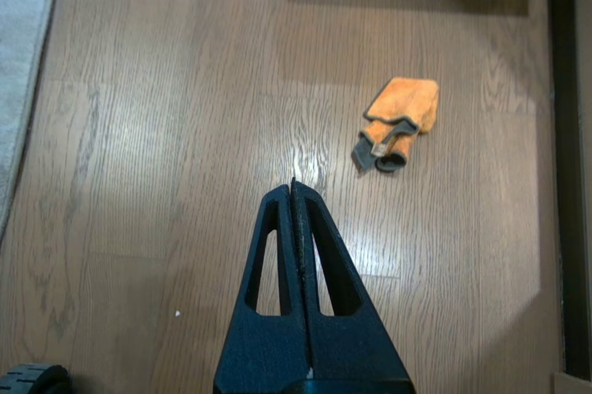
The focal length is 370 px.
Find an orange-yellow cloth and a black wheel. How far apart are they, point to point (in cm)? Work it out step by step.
Orange-yellow cloth: at (406, 100), depth: about 61.0 cm
Black wheel: at (34, 380), depth: about 47.9 cm
Gap in the image plane: about 67.1 cm
Depth gap = 61.0 - 47.9 = 13.1 cm
Distance = sqrt(gap in the image plane^2 + depth gap^2) = sqrt(67.1^2 + 13.1^2) = 68.4 cm
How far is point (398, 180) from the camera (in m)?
0.613
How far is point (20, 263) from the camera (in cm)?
60.8
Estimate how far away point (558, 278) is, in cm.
57.9
